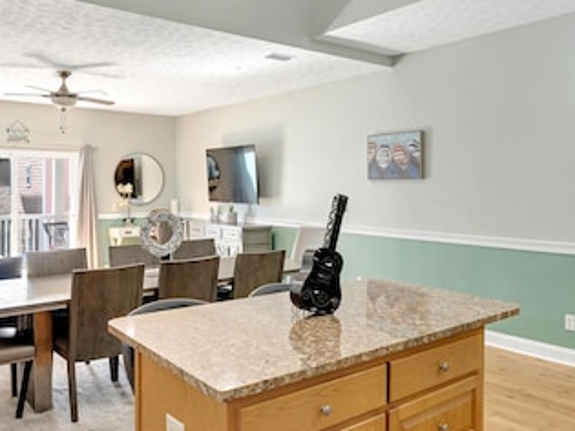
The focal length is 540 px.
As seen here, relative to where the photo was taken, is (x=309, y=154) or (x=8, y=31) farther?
(x=309, y=154)

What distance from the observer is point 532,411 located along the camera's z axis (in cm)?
327

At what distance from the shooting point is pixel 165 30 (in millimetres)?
4013

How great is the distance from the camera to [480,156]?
4429 mm

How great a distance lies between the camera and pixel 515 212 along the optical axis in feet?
13.9

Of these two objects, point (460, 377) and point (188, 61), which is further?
point (188, 61)

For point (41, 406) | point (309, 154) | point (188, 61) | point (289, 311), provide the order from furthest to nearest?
point (309, 154) > point (188, 61) > point (41, 406) > point (289, 311)

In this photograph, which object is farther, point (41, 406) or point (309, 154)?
point (309, 154)

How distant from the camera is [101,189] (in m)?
8.38

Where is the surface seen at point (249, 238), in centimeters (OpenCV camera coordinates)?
(-47, 27, 692)

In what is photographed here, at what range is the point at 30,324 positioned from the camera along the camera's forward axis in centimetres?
360

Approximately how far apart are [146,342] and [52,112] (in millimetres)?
7022

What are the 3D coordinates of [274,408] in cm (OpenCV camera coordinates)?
(-3, 51, 148)

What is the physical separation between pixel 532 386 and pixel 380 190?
2333 mm

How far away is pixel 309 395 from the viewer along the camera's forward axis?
1.55m

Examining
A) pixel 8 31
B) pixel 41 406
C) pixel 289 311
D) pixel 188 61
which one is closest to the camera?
pixel 289 311

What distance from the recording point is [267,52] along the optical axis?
4.60 m

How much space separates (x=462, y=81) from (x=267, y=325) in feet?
11.2

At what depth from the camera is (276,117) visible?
6.78m

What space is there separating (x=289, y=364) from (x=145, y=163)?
766 cm

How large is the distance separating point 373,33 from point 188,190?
5.07 meters

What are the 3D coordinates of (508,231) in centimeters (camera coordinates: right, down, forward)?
(179, 12, 429)

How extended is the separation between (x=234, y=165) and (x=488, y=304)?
5412 millimetres
